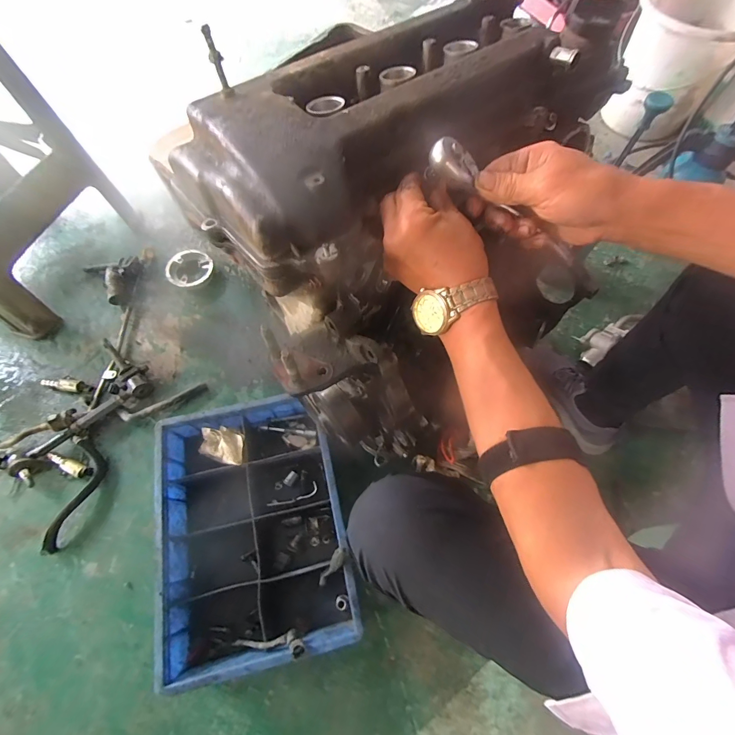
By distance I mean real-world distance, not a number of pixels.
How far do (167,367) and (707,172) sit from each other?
1.35 m

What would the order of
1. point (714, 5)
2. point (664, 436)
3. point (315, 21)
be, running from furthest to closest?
point (315, 21), point (714, 5), point (664, 436)

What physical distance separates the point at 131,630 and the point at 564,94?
40.73 inches

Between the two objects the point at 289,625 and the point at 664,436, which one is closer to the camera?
the point at 289,625

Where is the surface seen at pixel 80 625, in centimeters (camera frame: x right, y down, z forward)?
(-50.3, 45.2, 63.5)

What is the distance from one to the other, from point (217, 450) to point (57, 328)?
20.63 inches

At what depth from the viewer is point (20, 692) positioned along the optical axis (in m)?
0.60

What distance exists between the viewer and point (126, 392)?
79.0 cm

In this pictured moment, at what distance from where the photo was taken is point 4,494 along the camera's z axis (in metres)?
0.72

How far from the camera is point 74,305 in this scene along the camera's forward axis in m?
0.90

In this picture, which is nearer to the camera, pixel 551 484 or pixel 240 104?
pixel 551 484

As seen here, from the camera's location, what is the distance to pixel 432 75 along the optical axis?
0.32 m

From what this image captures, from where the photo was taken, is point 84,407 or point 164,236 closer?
point 84,407

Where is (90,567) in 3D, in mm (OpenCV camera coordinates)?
(-514, 372, 674)

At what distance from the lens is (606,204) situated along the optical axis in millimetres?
278

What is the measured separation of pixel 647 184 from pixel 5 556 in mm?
1084

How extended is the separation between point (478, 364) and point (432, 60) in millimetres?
330

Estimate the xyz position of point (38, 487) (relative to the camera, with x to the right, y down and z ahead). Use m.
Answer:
(-0.657, 0.240, 0.725)

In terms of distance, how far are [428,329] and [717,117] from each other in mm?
1609

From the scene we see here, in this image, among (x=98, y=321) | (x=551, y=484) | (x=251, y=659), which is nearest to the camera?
(x=551, y=484)

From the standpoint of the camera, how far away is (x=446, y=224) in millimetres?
294

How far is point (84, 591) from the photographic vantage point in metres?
0.65

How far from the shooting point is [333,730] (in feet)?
1.99
